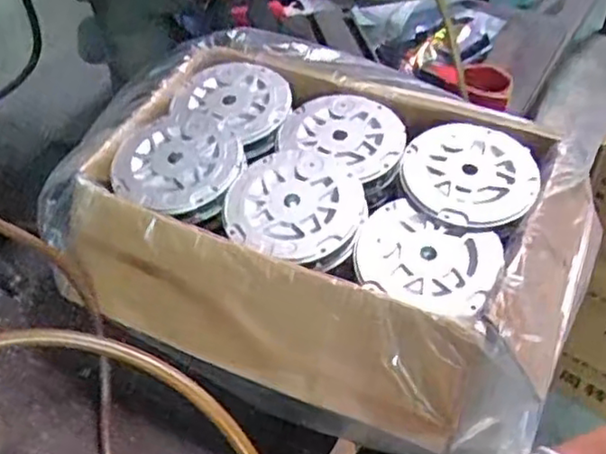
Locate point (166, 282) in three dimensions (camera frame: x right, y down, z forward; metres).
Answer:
(-0.133, 0.054, 0.653)

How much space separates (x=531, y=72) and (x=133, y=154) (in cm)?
79.3

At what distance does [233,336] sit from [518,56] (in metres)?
0.77

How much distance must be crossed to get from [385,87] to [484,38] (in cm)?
41.8

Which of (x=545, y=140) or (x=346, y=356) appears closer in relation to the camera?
(x=346, y=356)

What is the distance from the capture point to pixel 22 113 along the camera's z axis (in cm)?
104.9

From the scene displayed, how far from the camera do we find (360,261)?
2.079 feet

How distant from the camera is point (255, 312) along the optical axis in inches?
23.78

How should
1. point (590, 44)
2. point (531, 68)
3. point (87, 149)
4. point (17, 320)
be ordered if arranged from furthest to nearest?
point (590, 44)
point (531, 68)
point (17, 320)
point (87, 149)

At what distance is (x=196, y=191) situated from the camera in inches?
26.72

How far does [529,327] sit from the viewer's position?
566mm

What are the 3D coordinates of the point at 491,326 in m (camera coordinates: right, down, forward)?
(0.155, 0.082, 0.539)

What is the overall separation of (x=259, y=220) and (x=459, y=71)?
0.52 m

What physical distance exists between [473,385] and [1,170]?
2.848 feet

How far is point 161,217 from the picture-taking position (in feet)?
2.12

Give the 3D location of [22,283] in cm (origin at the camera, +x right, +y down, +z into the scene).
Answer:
(-36.1, 7.3, 87.3)

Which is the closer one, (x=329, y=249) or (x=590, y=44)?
(x=329, y=249)

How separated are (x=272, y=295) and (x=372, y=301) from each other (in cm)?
9.3

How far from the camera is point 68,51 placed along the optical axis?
0.96 meters

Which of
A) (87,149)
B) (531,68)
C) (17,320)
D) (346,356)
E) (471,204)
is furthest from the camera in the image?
(531,68)

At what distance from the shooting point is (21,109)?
1.05 metres

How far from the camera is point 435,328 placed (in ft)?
1.80
